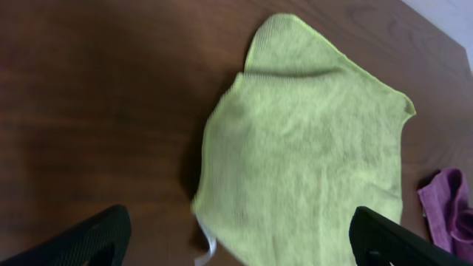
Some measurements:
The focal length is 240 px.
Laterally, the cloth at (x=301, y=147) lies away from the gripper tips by 6 centimetres right.
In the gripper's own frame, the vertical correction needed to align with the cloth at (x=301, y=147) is 5 centimetres down.
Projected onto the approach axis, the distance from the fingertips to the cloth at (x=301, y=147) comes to 14 centimetres.
